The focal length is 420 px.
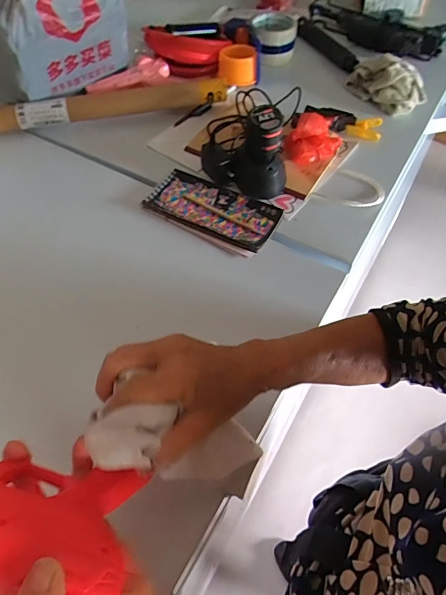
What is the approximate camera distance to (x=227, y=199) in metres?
0.586

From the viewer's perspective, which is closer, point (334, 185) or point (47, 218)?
point (47, 218)

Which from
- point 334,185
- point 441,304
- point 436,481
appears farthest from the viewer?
point 334,185

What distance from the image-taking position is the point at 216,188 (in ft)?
1.953

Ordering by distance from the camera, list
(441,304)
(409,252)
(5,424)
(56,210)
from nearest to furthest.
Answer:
(441,304)
(5,424)
(56,210)
(409,252)

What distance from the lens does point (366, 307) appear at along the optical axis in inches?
65.42

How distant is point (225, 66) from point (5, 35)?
35.4cm

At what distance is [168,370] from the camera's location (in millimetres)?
290

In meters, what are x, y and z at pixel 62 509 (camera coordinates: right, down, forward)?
(-0.096, 0.127, 0.252)

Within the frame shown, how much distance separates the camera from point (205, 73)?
2.499 feet

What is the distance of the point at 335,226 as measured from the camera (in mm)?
592

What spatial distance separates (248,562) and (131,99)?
1137 millimetres

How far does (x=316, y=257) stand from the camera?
1.760ft

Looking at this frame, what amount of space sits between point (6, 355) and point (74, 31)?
0.495 m

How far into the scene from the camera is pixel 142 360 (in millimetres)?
305

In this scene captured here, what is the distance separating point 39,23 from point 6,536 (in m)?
0.662

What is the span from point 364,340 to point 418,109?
1.769 ft

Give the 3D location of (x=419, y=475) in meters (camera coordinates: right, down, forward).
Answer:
(0.142, 0.129, 0.304)

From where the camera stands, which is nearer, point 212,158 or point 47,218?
point 47,218

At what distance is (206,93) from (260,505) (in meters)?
1.051

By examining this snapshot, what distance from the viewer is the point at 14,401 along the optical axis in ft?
1.485

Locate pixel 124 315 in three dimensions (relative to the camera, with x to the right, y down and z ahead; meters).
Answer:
(-0.122, 0.022, 0.520)

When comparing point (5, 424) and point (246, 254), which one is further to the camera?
point (246, 254)
